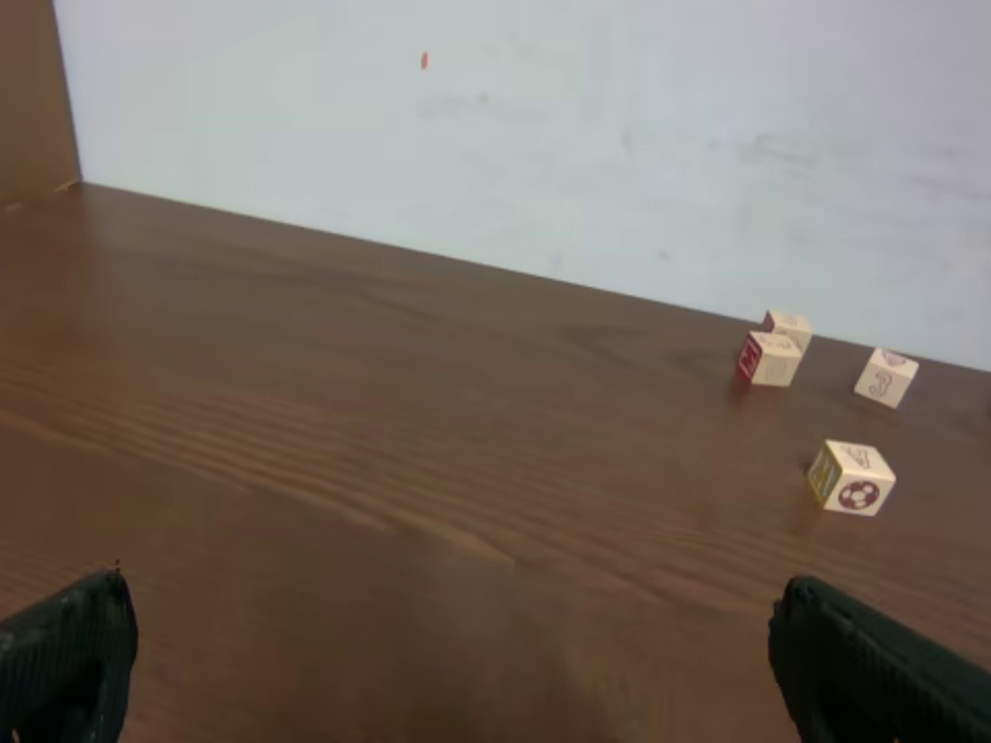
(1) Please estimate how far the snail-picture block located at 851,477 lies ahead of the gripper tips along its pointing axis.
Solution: 0.238 m
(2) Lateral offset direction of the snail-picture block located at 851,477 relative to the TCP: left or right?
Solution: right
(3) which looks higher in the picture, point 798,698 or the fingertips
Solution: the fingertips
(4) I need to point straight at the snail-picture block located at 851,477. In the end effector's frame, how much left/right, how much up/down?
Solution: 0.222 m to the right, 0.144 m down
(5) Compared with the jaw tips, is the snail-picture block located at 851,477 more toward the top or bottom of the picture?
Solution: top
